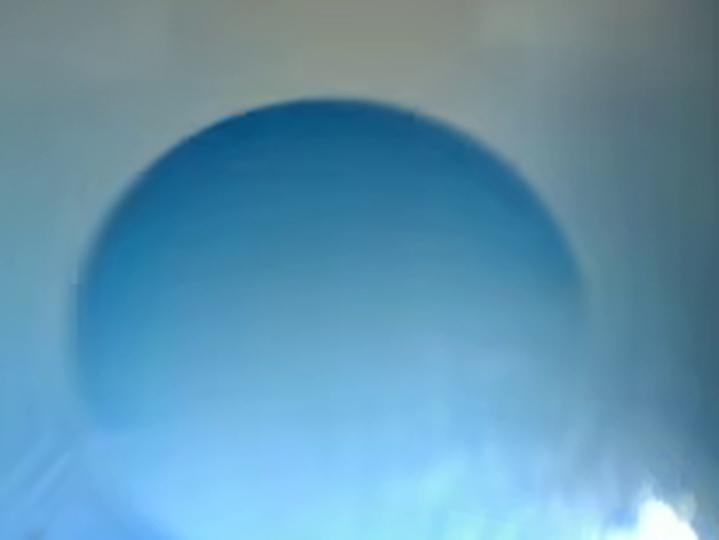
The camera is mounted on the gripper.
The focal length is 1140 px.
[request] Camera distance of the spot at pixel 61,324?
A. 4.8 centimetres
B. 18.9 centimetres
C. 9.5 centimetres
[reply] C
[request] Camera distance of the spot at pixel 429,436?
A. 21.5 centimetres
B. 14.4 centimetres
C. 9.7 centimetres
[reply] C
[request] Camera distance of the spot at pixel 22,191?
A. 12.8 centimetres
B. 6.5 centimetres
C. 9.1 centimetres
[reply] C
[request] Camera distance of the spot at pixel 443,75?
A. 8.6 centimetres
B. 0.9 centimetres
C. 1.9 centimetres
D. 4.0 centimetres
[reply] A
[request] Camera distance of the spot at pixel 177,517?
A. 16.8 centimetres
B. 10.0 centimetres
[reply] B
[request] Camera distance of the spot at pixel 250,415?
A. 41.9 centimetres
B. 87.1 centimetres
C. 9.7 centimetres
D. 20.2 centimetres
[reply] C
